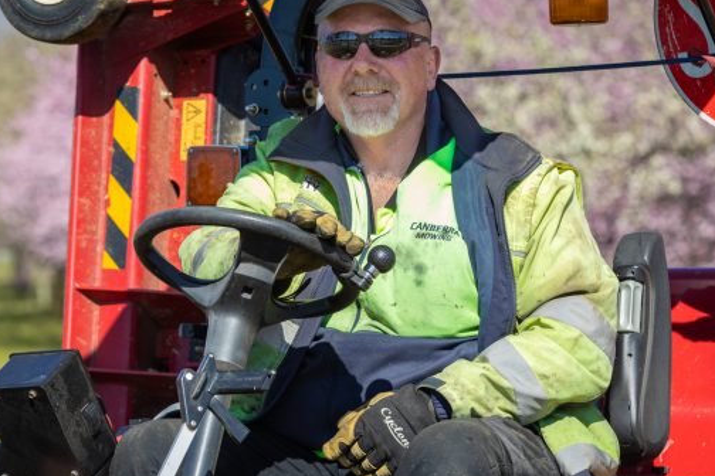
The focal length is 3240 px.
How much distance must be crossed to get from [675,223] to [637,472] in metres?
24.9

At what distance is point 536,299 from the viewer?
6601 millimetres

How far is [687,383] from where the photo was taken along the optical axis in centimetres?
755

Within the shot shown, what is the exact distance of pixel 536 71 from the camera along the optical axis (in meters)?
7.12

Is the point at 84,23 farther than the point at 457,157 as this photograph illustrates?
Yes

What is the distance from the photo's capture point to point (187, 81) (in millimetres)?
9578

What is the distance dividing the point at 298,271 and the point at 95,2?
2864 mm

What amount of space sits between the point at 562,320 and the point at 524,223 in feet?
0.99

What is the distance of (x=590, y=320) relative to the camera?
642 cm

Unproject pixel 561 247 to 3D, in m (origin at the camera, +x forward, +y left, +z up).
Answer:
(6.56, -0.41, -0.02)

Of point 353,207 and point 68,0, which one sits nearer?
point 353,207

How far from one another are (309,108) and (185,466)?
2.01 m

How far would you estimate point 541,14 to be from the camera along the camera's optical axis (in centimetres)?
3747

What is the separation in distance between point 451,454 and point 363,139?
1495mm

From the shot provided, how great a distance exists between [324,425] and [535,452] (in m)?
0.51

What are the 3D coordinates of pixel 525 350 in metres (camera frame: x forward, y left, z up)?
(6.26, -0.32, -0.22)

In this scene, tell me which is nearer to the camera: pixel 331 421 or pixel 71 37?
pixel 331 421

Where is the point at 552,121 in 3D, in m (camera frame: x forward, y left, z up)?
(33.44, -2.01, 1.20)

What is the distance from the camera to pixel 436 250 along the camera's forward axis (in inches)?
263

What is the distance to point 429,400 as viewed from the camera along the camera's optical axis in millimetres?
6137

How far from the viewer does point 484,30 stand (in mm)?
35915
